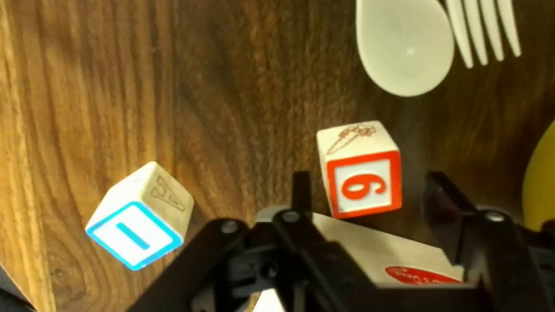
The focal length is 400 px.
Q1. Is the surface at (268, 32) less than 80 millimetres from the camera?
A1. No

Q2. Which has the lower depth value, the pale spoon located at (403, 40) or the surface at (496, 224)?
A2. The surface at (496, 224) is closer.

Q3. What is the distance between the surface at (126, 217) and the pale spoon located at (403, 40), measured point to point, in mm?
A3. Straight line: 133 millimetres.

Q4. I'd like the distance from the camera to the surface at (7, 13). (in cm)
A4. Looks like 15.6 centimetres.

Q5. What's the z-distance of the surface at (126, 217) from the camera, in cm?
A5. 16.4 centimetres.

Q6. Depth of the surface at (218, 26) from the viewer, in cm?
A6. About 16.0 centimetres.

